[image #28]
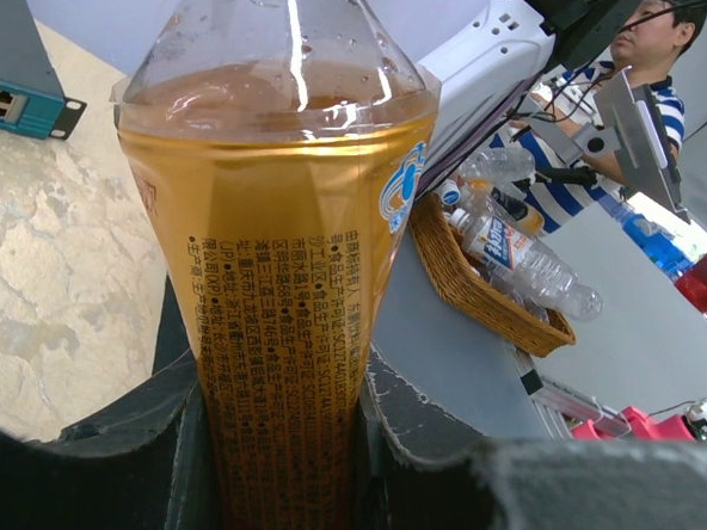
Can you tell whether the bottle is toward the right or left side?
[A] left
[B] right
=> B
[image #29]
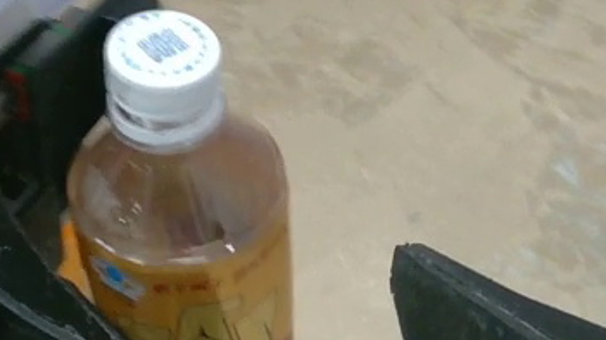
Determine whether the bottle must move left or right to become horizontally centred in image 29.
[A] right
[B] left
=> A
